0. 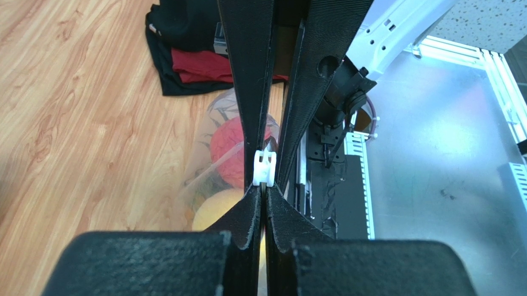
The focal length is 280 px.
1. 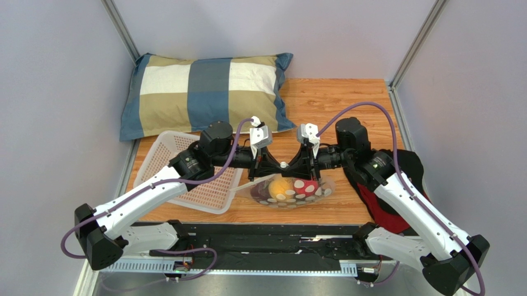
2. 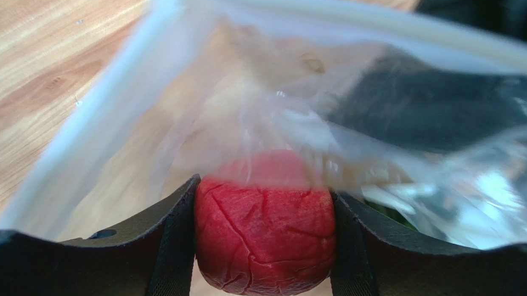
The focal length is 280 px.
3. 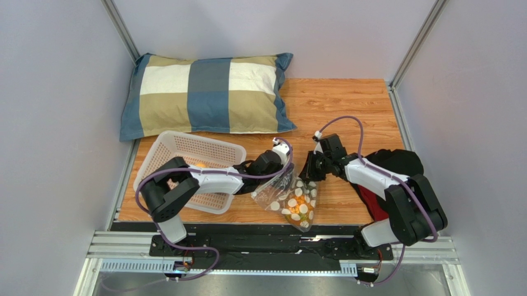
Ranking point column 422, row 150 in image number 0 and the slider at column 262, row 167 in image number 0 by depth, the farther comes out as point column 422, row 150 in image number 0.
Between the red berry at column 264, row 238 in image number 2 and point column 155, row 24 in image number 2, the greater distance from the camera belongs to point column 155, row 24 in image number 2.
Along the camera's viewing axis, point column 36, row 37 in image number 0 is 49.7 cm out.
